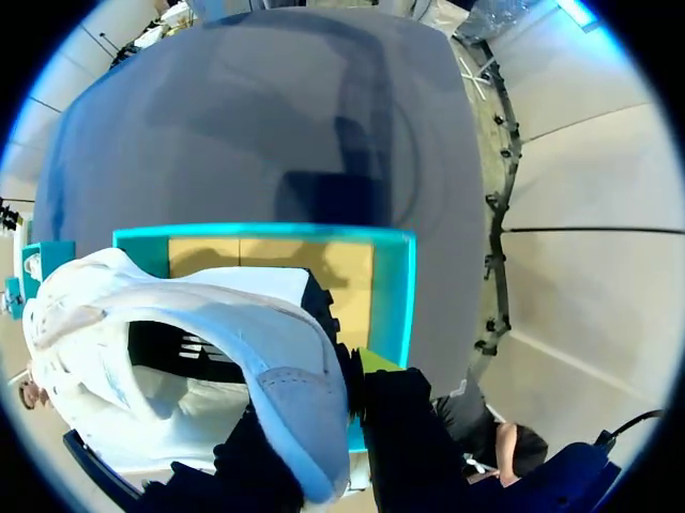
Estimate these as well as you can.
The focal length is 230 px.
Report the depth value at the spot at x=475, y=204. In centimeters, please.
approximately 38.0 cm
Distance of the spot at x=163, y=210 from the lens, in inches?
approximately 12.3 in
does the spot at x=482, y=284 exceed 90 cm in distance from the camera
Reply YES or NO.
NO
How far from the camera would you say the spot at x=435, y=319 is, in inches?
approximately 15.2 in
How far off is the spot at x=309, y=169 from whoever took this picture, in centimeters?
approximately 34.0 cm
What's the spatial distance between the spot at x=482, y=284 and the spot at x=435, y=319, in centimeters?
approximately 12.8 cm
